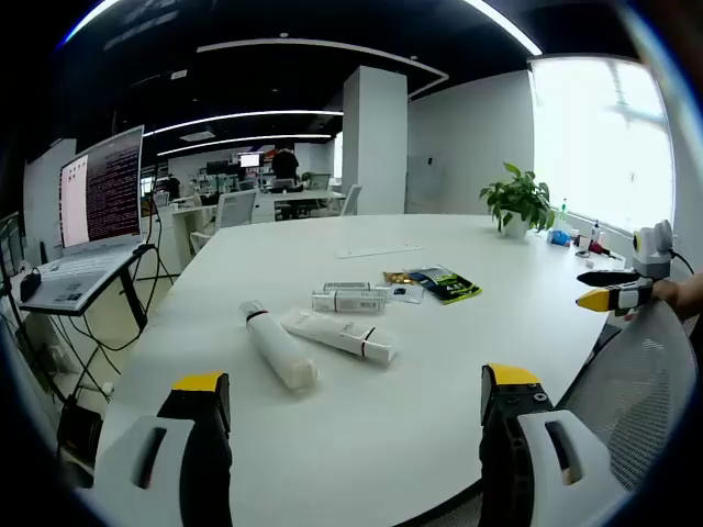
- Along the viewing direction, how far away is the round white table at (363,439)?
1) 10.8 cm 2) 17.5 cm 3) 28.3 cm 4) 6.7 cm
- 2
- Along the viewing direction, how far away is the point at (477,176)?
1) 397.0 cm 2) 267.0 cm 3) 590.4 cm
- 2
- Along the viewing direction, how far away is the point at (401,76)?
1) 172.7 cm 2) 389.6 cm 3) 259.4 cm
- 3
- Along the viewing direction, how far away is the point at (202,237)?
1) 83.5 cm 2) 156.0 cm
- 2
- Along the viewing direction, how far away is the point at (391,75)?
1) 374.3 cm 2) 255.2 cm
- 2
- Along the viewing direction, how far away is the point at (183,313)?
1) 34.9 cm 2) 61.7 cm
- 1
